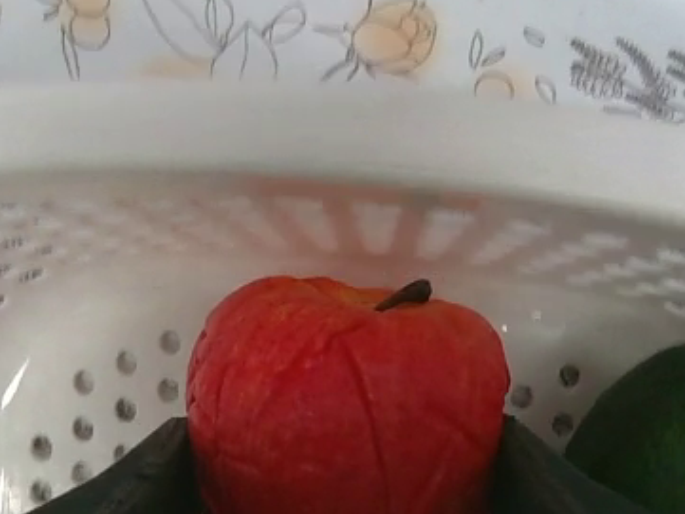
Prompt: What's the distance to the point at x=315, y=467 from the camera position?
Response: 11.5 centimeters

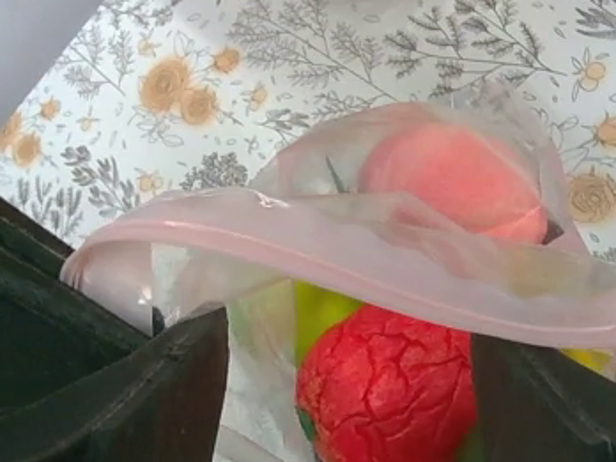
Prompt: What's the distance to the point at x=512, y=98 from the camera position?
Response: 39.2 centimeters

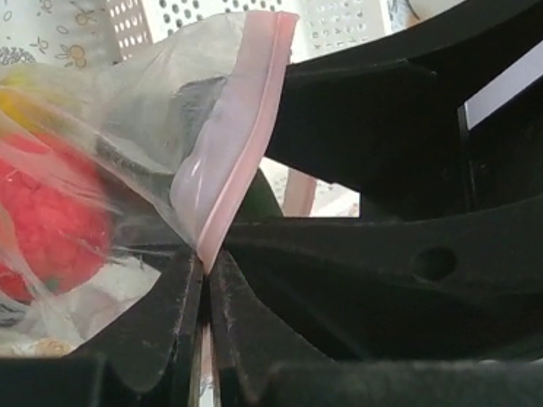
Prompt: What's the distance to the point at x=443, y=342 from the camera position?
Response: 14.4 centimeters

